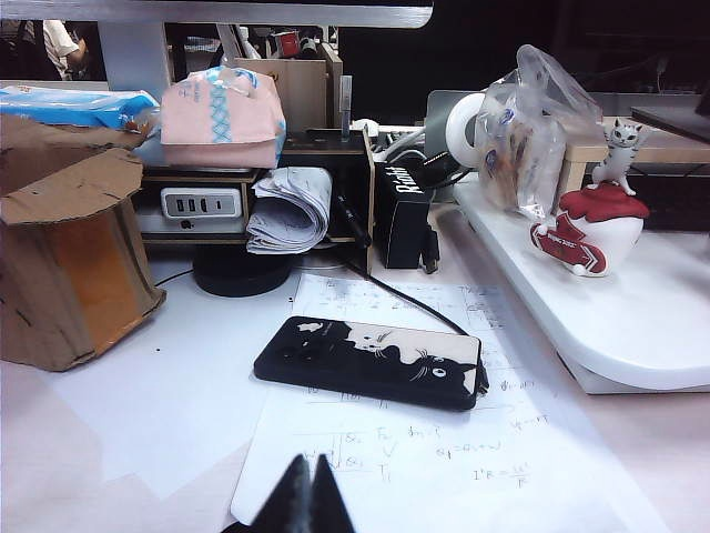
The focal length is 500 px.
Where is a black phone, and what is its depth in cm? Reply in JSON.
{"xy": [372, 360], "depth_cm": 38.6}
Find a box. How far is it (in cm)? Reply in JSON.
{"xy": [67, 255], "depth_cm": 36.0}
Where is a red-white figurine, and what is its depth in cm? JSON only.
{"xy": [588, 228], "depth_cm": 38.6}
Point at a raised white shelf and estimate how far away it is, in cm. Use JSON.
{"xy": [621, 322], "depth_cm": 36.7}
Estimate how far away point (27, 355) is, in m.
0.385
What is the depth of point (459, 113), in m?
0.605
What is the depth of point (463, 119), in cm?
60.1
